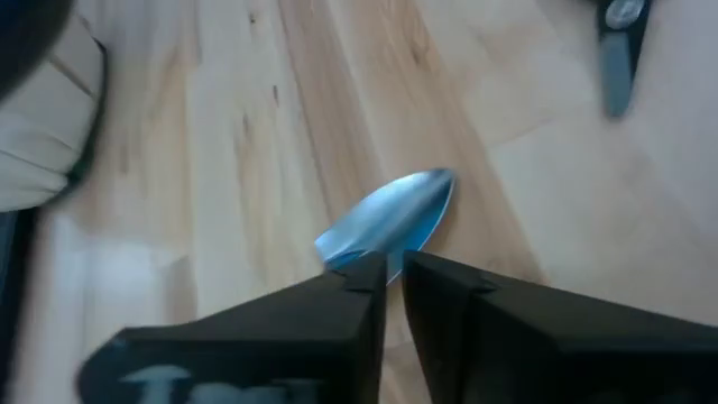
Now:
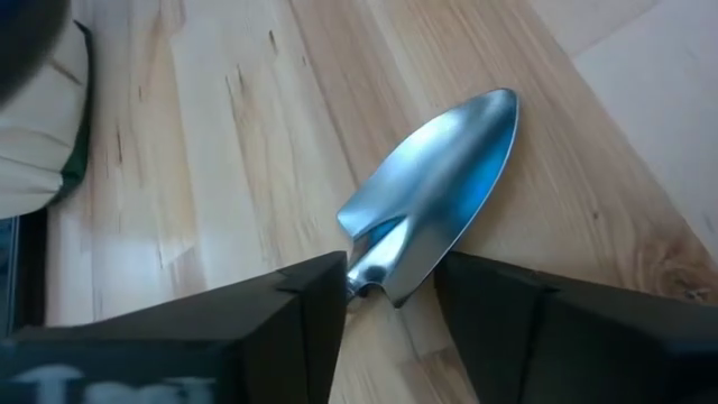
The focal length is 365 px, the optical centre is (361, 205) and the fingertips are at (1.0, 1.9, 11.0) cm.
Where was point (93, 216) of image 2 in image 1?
[92, 218]
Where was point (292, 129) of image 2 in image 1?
[284, 169]
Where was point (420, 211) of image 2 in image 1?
[377, 249]
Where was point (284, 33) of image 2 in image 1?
[286, 89]
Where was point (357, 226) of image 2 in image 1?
[328, 253]
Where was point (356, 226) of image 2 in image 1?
[327, 253]
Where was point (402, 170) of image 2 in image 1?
[367, 215]
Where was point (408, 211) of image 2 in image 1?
[369, 248]
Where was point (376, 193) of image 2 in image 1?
[344, 231]
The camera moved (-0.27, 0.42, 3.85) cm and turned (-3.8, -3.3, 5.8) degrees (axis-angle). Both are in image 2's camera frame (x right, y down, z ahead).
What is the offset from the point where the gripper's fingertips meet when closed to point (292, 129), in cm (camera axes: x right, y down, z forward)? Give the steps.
In image 1: (284, 169)
Lens distortion: small
Without the rotation = (284, 169) rotated by (3.8, 3.3, -5.8) degrees = (301, 152)
Parallax in y = 152 - 129 = 23 px
Pixels from centre = 152 - 205 = -53 px
Depth = (focal length * move down - pixels from centre * move ahead) / parallax = (365 * 0.42 - (-53) * 3.85) / 23 = (153.3 - (-204.05)) / 23 = 357.35 / 23 = 15.5 cm
Right of the camera = (x - centre x) * depth / focal length = (292 - 361) * 15.5 / 365 = -2.9 cm
Down from the camera = (y - centre y) * depth / focal length = (129 - 205) * 15.5 / 365 = -3.2 cm
From the fingertips = (right, down, depth) - fingertips = (-2.9, -3.2, 15.5) - (1.0, 1.9, 11.0) = (-3.9, -5.1, 4.5) cm
Would closing now pinch that exact spot? no
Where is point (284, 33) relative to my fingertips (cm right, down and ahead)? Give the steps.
In image 1: (286, 89)
Lens distortion: small
Without the rotation = (286, 89) rotated by (3.8, 3.3, -5.8) degrees = (294, 71)
Parallax in y = 71 - 33 = 38 px
Pixels from centre = 71 - 205 = -134 px
Depth = (focal length * move down - pixels from centre * move ahead) / parallax = (365 * 0.42 - (-134) * 3.85) / 38 = (153.3 - (-515.9)) / 38 = 669.2 / 38 = 17.6 cm
Right of the camera = (x - centre x) * depth / focal length = (284 - 361) * 17.6 / 365 = -3.7 cm
Down from the camera = (y - centre y) * depth / focal length = (33 - 205) * 17.6 / 365 = -8.3 cm
From the fingertips = (right, down, depth) - fingertips = (-3.7, -8.3, 17.6) - (1.0, 1.9, 11.0) = (-4.7, -10.2, 6.6) cm
Would closing now pinch that exact spot? no
